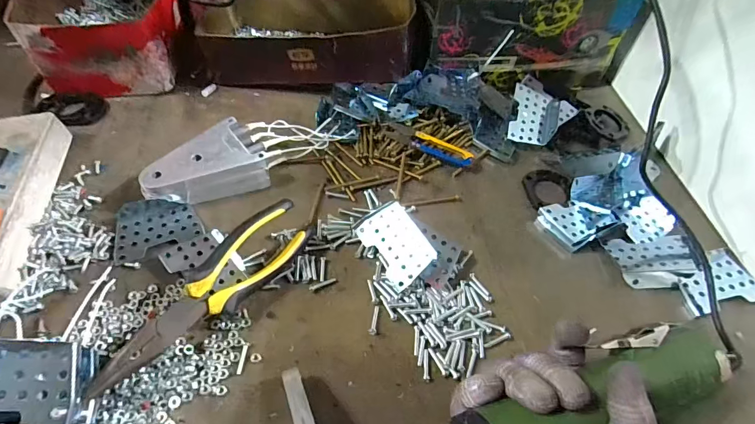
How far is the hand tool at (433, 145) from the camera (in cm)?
42.5
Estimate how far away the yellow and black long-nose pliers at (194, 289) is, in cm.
30.2
